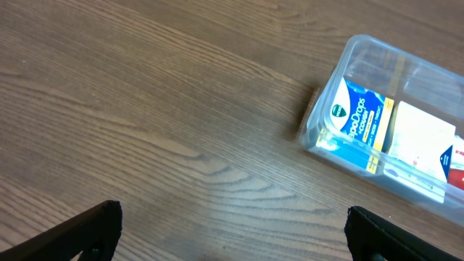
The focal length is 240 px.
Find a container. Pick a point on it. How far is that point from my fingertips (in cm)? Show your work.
Where the fingertips would meet: at (230, 214), depth ≈ 9.5 cm
Container: at (404, 102), depth ≈ 32.9 cm
Forward = object depth - fingertip depth = 32.9 - 9.5 = 23.4 cm
Right of the fingertips ≈ 24.4 cm
Down from the fingertips ≈ -7.4 cm
Distance = sqrt(forward^2 + right^2 + down^2) = sqrt(23.4^2 + 24.4^2 + (-7.4)^2) = 34.6 cm
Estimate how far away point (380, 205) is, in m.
0.311
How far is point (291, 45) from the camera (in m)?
0.374
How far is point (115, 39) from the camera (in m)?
0.347
